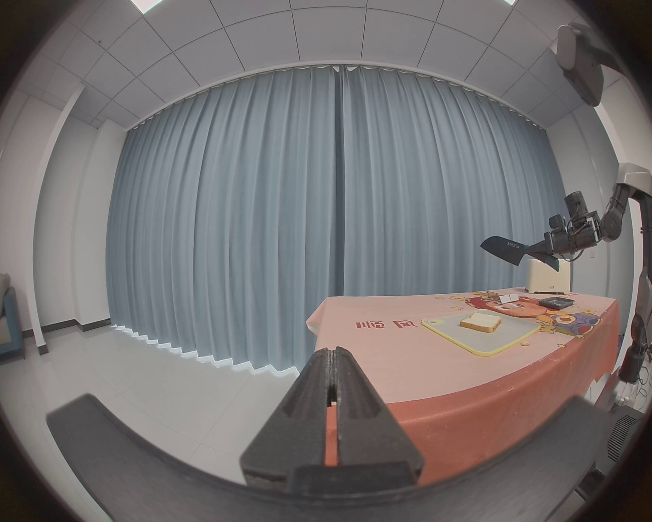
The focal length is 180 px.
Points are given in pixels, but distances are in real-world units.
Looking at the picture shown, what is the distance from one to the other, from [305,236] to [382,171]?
73.4 cm

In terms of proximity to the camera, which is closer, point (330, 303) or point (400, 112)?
point (330, 303)

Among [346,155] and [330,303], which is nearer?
[330,303]

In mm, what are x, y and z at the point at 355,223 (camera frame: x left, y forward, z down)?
(-199, 1165, -254)

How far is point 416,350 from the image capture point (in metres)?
0.258

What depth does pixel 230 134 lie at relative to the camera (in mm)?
1232

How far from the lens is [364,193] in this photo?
46.43 inches

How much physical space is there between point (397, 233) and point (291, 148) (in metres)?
1.021

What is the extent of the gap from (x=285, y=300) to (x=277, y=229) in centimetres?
50.0

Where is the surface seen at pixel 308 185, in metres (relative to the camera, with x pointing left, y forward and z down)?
(0.120, 1.179, -0.531)

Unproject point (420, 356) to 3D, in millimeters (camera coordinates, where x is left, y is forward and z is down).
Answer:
(-150, 240, 151)

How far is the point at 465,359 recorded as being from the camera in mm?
206

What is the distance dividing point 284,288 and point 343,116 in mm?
1401

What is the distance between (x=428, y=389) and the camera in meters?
0.162

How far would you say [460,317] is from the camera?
1.252 ft

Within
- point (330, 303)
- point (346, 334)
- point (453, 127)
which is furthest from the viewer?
point (453, 127)

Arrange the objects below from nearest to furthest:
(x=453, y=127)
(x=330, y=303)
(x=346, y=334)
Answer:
(x=346, y=334)
(x=330, y=303)
(x=453, y=127)

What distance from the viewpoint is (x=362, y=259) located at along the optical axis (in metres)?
1.191

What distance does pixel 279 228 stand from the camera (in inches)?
47.70

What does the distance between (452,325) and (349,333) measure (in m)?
0.239

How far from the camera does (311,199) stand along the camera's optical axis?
118.5 centimetres

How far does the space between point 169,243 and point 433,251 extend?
214.7 cm
